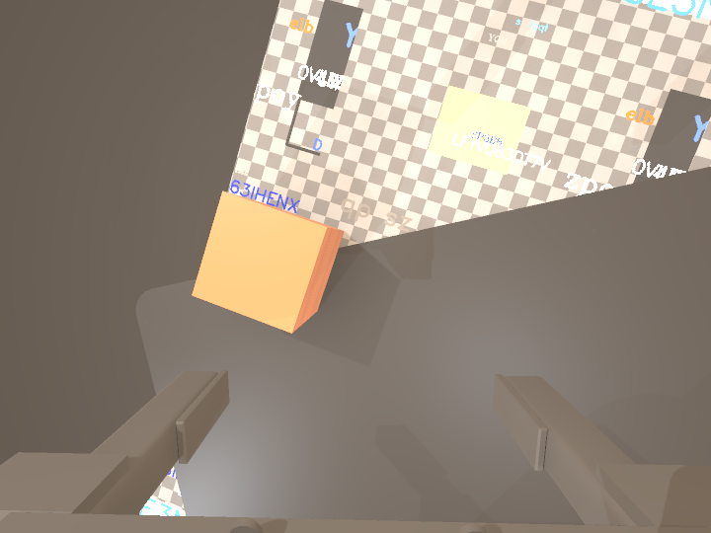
In the photo, the block is found to the left of the gripper.
The remaining forward travel before the fingers are even with the block is 4.7 centimetres.
From the current fingertip position, the surface at <495, 423> is reached by moving 8.1 centimetres right, 6.5 centimetres down and 7.8 centimetres forward.
Measured sideways from the fingers, the position of the surface at <707, 112> is 18.3 centimetres right.
To be level with the surface at <707, 112>, the gripper must still advance 8.4 centimetres.
The forward offset of the surface at <565, 384> from the gripper's fingertips along the gripper's pointing direction is 7.7 centimetres.
To bring the tool in line with the surface at <565, 384>, nudge it right.
